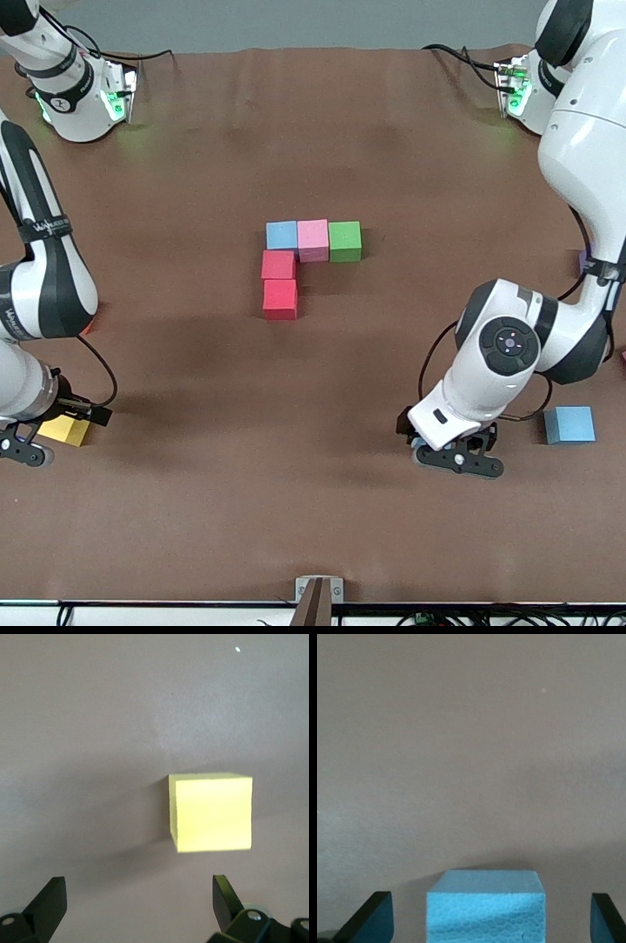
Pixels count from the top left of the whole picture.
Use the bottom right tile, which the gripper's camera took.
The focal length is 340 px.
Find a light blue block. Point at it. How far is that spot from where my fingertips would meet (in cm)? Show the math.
Where the fingertips would meet: pixel (491, 912), depth: about 16.4 cm
Light blue block: pixel (484, 927), depth: about 16.6 cm
Forward = object depth - fingertip depth = 16.6 - 16.4 = 0.2 cm
Right of the fingertips: about -0.3 cm
Down from the fingertips: about 0.8 cm
Straight-line distance = sqrt(forward^2 + right^2 + down^2) = sqrt(0.2^2 + (-0.3)^2 + 0.8^2) = 0.9 cm
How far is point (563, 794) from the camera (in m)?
0.232
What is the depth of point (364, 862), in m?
0.226
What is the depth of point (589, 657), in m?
0.239
